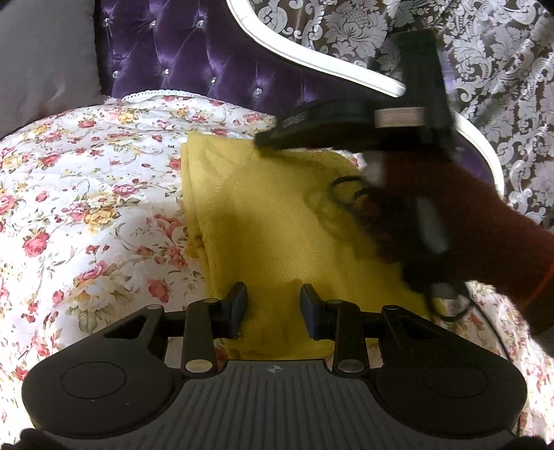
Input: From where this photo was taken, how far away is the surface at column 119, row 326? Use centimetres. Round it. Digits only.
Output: 8
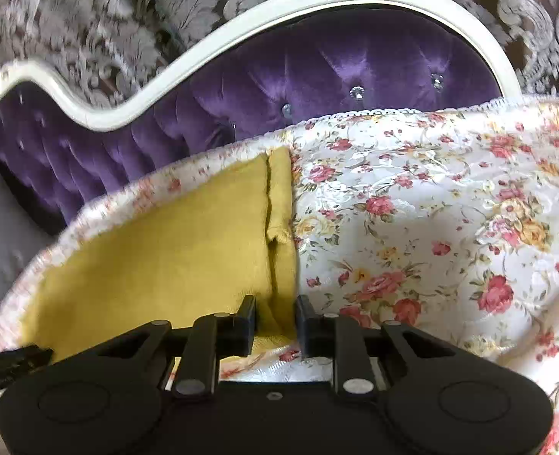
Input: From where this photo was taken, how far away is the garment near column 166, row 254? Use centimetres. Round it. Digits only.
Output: 26
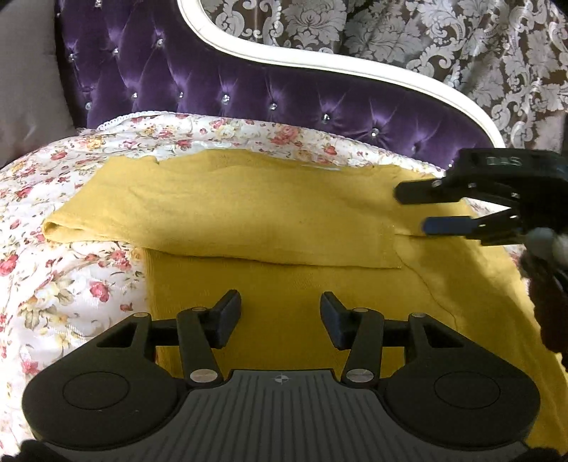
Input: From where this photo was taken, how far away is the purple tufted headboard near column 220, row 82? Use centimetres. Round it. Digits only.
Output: 44
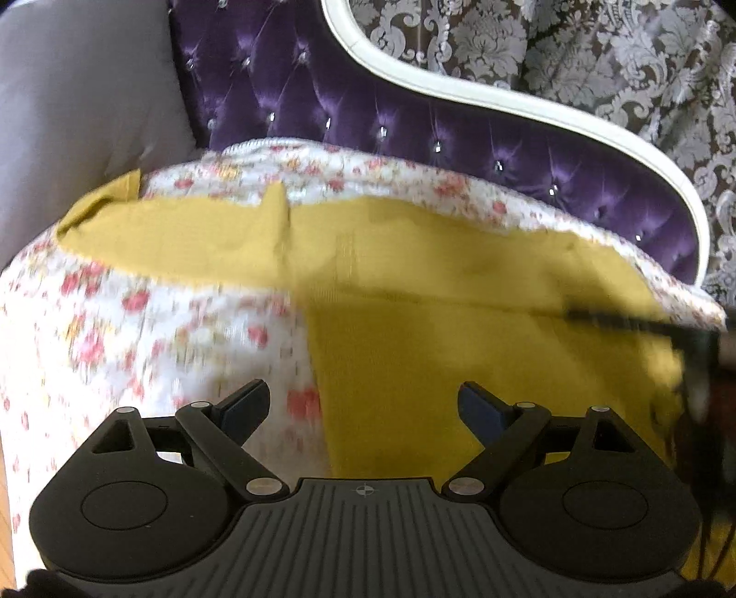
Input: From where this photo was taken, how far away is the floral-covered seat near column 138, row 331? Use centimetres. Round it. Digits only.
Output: 21
